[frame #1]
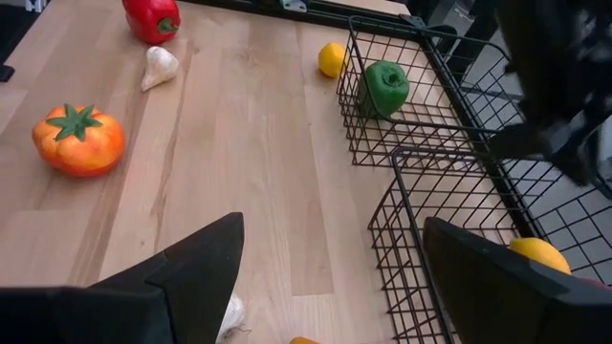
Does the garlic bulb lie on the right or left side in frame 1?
left
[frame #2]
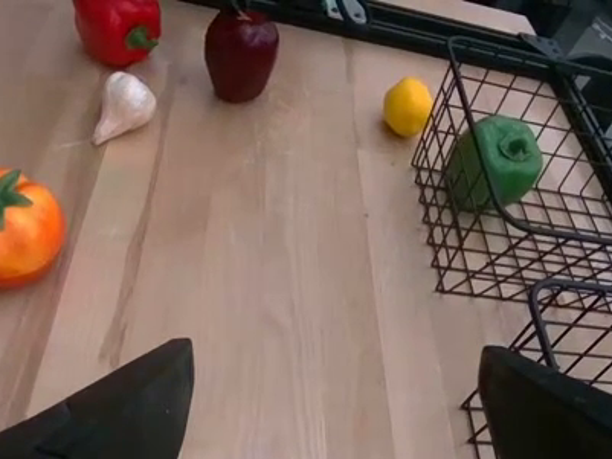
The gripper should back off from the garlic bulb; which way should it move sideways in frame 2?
right
